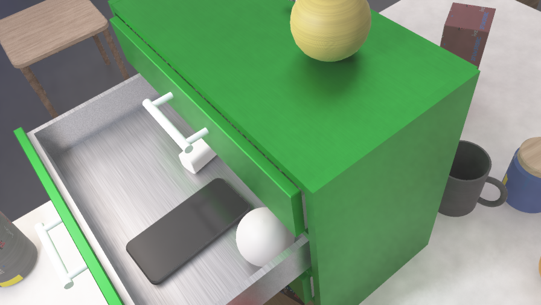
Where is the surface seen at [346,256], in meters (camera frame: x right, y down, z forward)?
(0.088, 0.120, 0.538)

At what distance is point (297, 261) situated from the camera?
50.9 centimetres

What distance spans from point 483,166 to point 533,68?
36.8cm

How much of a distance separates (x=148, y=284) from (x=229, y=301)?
132mm

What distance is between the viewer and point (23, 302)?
0.754 meters

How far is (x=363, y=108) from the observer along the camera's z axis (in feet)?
1.485

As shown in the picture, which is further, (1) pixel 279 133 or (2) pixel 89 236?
(2) pixel 89 236

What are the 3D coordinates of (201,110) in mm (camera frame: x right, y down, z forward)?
(-73, -45, 497)

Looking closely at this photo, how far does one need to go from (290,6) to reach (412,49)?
0.539 ft

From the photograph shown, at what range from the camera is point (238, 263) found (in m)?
0.549

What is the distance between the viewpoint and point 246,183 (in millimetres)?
509

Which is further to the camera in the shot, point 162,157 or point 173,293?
point 162,157

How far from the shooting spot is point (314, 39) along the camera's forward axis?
1.499 feet

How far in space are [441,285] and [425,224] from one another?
0.104 m

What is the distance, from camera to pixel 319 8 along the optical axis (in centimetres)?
44.6

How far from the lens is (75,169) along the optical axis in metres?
0.672

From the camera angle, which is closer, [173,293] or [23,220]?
[173,293]
